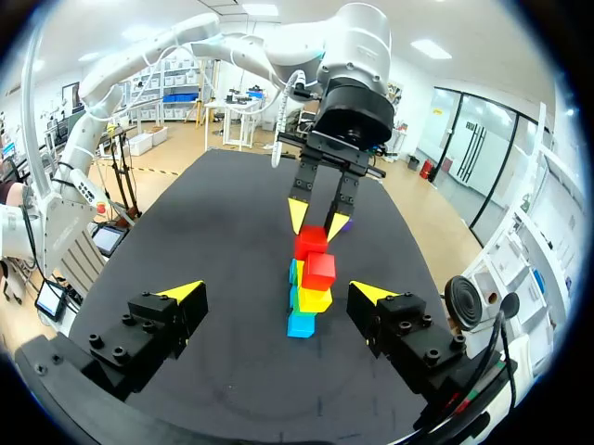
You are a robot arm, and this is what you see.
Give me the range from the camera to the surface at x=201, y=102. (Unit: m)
Approx. 3.264 metres.
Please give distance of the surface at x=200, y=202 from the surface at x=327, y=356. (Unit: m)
Approx. 0.397 metres.
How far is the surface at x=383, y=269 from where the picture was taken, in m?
Approx. 0.353 metres.
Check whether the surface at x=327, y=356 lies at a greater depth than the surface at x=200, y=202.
No.
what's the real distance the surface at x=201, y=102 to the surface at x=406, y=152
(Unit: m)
Approx. 4.726 metres.
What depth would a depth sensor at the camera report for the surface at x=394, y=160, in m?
Approx. 3.752 metres.
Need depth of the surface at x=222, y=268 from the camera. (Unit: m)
Approx. 0.302 metres.
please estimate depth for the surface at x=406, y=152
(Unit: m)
Approx. 3.870 metres.
